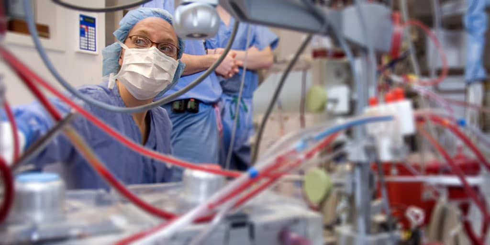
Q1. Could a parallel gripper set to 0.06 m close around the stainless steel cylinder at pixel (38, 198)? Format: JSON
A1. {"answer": false}

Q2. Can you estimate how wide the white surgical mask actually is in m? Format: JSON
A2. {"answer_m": 0.16}

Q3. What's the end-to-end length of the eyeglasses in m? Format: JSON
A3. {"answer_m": 0.12}

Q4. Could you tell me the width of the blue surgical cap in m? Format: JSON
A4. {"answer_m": 0.20}

